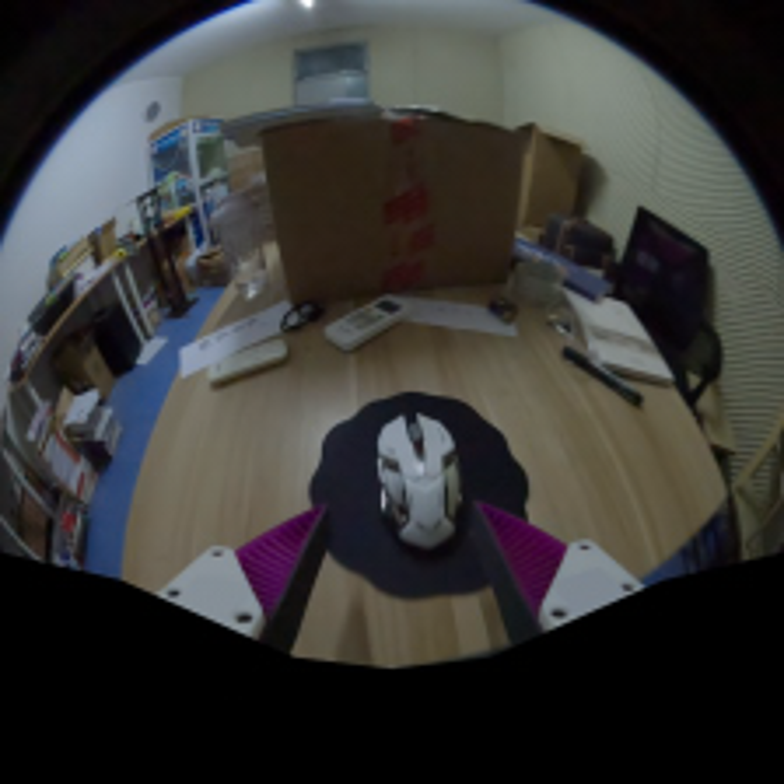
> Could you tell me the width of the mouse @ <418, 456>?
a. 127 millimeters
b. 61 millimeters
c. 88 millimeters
b
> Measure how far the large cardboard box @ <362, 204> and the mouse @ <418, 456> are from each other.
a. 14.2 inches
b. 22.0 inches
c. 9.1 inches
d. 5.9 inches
a
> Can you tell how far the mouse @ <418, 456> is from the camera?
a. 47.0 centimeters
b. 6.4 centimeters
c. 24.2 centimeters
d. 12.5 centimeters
c
